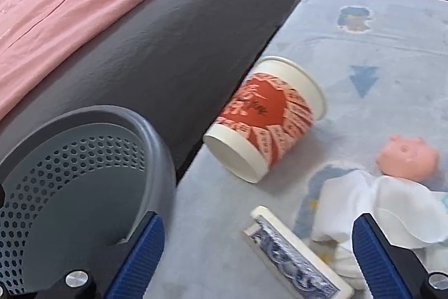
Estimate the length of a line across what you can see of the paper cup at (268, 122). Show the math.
True size ≈ 5.8 cm
Endpoints: (237, 91), (292, 146)
Size in pixels = sqrt((292 - 237)^2 + (146 - 91)^2) = 78 px
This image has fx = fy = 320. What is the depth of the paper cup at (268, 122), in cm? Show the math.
Depth = focal length * true size / size in pixels = 320 * 5.8 / 78 = 23.8 cm
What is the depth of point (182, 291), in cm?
19.3
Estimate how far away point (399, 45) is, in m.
0.355
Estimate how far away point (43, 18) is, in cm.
45.1
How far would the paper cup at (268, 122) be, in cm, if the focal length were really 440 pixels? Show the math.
Depth = focal length * true size / size in pixels = 440 * 5.8 / 78 = 32.7 cm
